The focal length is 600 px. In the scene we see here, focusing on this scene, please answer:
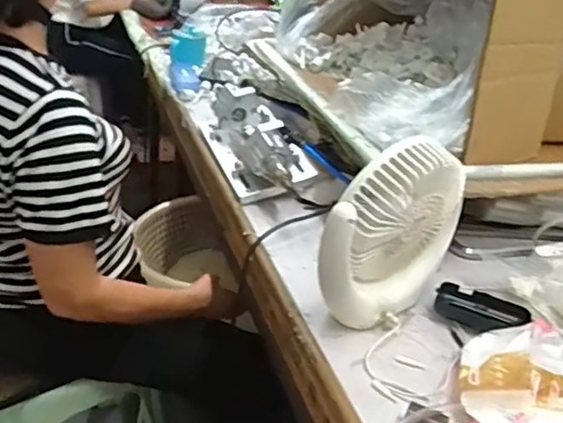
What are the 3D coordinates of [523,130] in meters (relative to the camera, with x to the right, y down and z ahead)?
(0.349, -0.116, 0.863)

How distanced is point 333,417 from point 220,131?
626mm

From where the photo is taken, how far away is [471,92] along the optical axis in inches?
30.16

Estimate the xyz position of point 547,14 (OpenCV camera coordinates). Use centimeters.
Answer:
(34.6, -25.6, 77.9)

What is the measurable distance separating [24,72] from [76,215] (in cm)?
16.8

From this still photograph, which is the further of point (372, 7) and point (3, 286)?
point (372, 7)

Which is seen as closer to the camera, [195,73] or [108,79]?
[195,73]

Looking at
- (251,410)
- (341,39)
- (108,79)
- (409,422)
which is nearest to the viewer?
(409,422)

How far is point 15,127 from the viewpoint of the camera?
2.124 ft

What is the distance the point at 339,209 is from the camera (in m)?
0.600

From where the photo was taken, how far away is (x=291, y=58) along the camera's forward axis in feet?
3.890

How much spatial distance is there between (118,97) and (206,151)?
4.922 feet

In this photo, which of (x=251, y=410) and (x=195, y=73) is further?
(x=195, y=73)

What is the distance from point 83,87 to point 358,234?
72.70 inches

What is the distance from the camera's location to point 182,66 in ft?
4.634

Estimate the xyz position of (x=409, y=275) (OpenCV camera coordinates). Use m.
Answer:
(0.153, 0.077, 0.719)

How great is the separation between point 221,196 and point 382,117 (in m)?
0.278

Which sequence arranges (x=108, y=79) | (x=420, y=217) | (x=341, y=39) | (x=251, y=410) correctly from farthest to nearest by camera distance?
(x=108, y=79), (x=341, y=39), (x=251, y=410), (x=420, y=217)

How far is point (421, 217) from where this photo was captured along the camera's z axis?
647 mm

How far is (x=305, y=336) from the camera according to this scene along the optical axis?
658mm

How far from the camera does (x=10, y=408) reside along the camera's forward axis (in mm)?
898

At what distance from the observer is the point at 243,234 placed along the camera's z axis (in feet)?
2.755

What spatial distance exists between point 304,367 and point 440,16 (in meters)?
0.630
